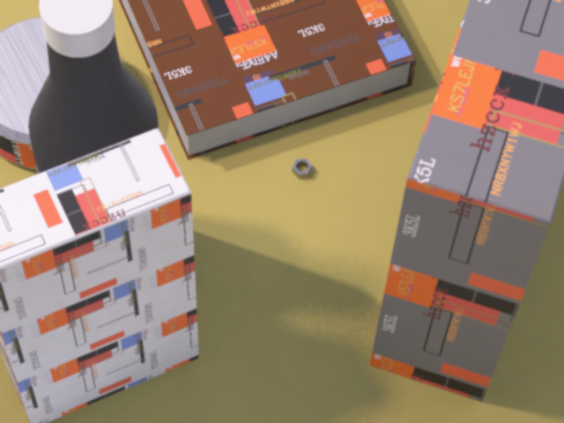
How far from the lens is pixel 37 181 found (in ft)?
2.17

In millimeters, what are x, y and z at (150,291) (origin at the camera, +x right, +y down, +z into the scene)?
(-61, 37, 724)

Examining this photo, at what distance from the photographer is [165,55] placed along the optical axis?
877 mm

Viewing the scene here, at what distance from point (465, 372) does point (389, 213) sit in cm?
11.6

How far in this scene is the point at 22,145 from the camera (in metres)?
0.84

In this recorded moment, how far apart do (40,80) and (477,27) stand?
28.0 cm

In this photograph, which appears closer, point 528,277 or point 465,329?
point 528,277

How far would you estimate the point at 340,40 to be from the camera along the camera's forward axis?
0.89 m

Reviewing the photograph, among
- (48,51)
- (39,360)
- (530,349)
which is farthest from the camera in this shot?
(530,349)

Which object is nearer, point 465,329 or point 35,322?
point 35,322

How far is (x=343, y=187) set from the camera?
2.856ft

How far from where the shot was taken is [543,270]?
849 mm

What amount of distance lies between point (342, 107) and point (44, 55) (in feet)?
0.56

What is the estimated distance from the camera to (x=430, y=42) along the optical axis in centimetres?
91.8

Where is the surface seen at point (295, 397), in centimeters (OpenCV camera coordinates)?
(0.7, 9.6, 81.1)

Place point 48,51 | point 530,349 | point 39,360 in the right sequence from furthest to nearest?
point 530,349 > point 39,360 > point 48,51

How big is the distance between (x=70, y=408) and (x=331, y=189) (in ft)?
0.63

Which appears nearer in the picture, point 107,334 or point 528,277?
point 528,277

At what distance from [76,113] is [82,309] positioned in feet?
0.30

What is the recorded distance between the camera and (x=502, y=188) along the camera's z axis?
64.2cm

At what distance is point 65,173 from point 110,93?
4.4cm

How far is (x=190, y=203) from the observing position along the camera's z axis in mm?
669

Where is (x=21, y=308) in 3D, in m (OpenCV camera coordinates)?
(-0.113, 0.042, 0.680)
